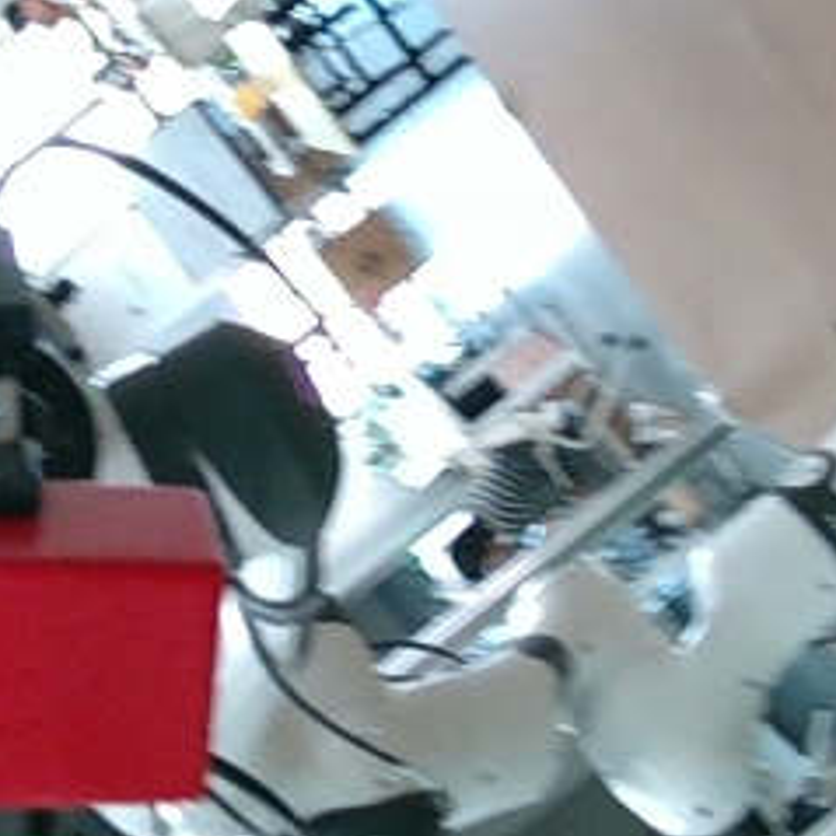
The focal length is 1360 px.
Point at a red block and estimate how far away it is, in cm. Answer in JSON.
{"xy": [75, 606], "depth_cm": 23.2}
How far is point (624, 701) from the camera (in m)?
1.044
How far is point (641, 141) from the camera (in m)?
1.296
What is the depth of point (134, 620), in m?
0.235
